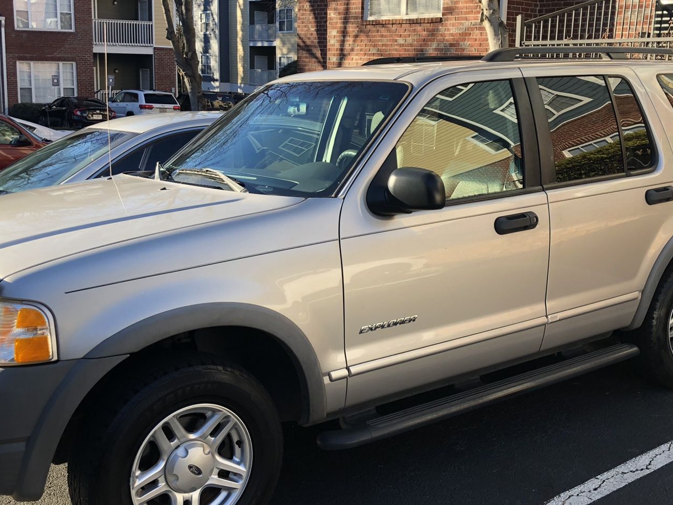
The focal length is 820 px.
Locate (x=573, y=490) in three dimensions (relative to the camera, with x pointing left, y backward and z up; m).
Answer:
(-1.11, -3.87, -1.12)

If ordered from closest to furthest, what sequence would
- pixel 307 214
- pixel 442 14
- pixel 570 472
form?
pixel 307 214, pixel 570 472, pixel 442 14

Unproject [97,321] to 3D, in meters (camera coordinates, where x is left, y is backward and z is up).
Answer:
(0.85, -2.93, -0.25)

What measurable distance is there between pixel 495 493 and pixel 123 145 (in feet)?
12.1

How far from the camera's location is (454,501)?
149 inches

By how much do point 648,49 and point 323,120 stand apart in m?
2.39

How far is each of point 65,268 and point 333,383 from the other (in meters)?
1.21

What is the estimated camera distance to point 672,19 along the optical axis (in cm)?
1063

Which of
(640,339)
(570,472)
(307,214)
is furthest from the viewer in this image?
(640,339)

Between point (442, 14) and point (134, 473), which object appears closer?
point (134, 473)

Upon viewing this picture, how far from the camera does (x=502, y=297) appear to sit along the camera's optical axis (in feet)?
13.1

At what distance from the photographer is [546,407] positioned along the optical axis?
4.89 meters

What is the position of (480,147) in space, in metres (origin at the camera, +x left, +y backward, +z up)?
(-0.71, -4.04, 0.52)

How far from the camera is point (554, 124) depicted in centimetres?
430

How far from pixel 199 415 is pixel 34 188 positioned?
3265 mm

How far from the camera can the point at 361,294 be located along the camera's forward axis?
3.49 m

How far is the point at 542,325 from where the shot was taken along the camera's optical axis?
421cm

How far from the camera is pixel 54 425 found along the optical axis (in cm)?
289

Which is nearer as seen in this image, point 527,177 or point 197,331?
point 197,331

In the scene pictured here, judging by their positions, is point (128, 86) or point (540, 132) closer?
point (540, 132)

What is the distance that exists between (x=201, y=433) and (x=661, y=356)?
2953 mm

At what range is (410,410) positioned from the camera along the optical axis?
149 inches

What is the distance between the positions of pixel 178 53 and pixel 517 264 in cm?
1328
